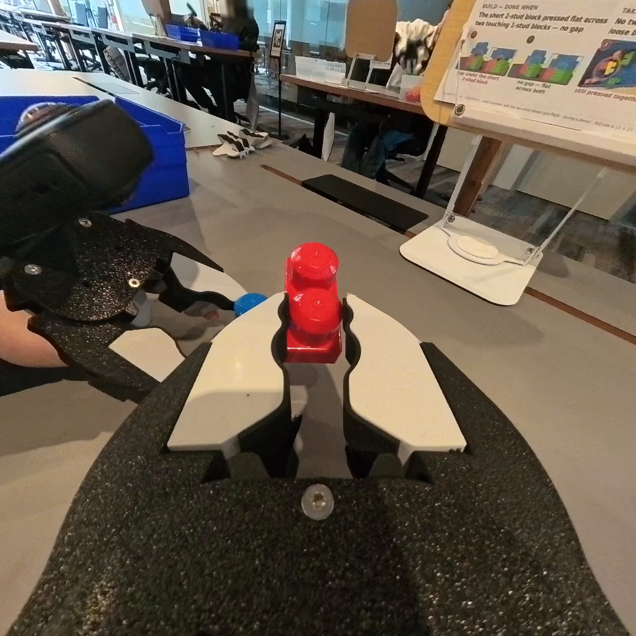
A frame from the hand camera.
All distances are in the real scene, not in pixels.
line length the spot at pixel (449, 101) to the spot at pixel (25, 481) = 544 millimetres
distance camera to the spot at pixel (235, 412) = 69 millimetres
the spot at pixel (546, 165) distance from lens = 2784 millimetres
the spot at pixel (571, 431) compared to the spot at pixel (25, 481), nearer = the spot at pixel (25, 481)
lens-to-spot at pixel (449, 101) distance = 346 millimetres
closest between the spot at pixel (216, 289) and the spot at pixel (256, 596) = the spot at pixel (256, 596)
